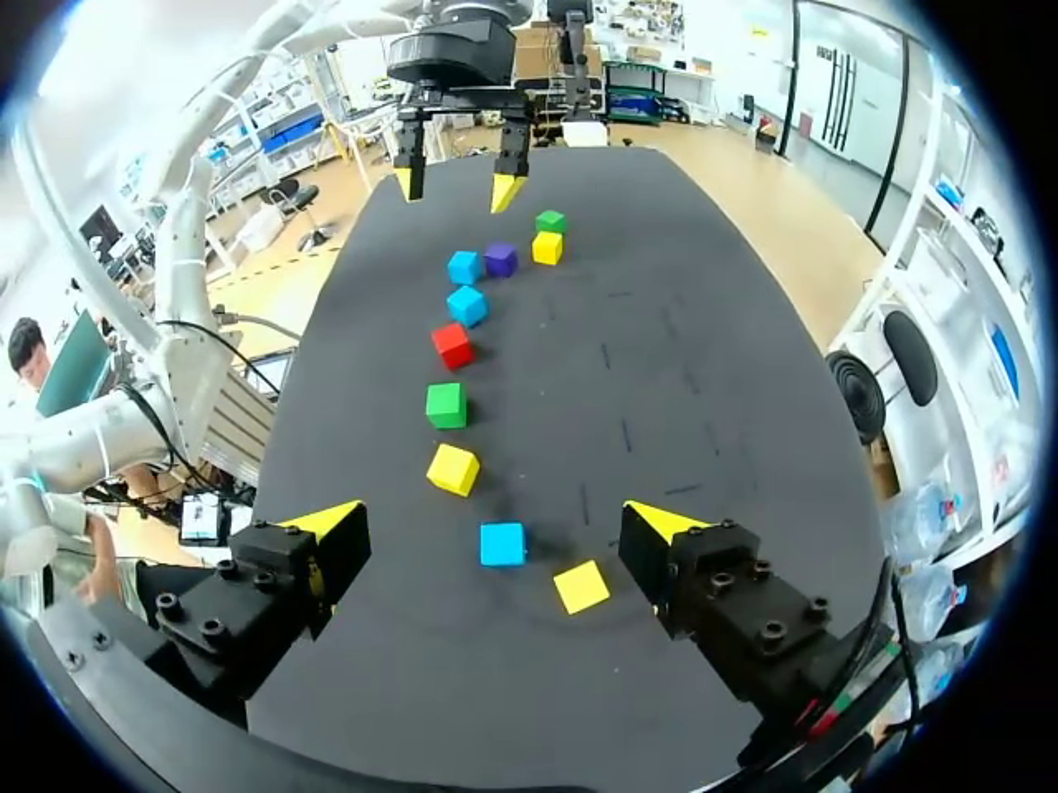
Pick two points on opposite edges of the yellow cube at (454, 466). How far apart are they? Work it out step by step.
True size: about 3.4 cm
Endpoints: (445, 490), (461, 450)
Size in the image = sqrt((461 - 445)^2 + (490 - 450)^2) = 43 px
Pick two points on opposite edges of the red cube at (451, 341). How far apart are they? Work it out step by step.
True size: about 4.2 cm
Endpoints: (444, 328), (463, 365)
Size in the image = sqrt((463 - 444)^2 + (365 - 328)^2) = 42 px
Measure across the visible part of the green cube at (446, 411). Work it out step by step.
True size: about 4.0 cm
Endpoints: (446, 384), (446, 428)
Size in the image = 428 - 384 = 44 px
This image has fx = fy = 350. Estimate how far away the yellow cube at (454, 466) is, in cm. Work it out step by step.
Distance = focal length * true size / size in the image = 350 * 3.4 / 43 = 27.7 cm
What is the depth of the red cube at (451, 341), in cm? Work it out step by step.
Distance = focal length * true size / size in the image = 350 * 4.2 / 42 = 35.0 cm
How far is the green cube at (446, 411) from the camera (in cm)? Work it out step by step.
Distance = focal length * true size / size in the image = 350 * 4.0 / 44 = 31.8 cm
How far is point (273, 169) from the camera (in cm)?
286.2
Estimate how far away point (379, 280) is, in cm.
46.1
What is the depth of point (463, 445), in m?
0.309
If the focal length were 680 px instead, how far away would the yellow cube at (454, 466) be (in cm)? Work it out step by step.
Distance = focal length * true size / size in the image = 680 * 3.4 / 43 = 53.8 cm
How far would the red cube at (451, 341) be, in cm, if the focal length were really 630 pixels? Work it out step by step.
Distance = focal length * true size / size in the image = 630 * 4.2 / 42 = 63.0 cm
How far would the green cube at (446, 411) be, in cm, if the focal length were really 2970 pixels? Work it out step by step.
Distance = focal length * true size / size in the image = 2970 * 4.0 / 44 = 270.0 cm
